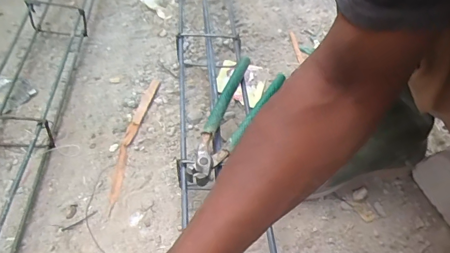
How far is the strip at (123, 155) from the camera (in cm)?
60.6
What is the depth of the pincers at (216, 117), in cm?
51.4
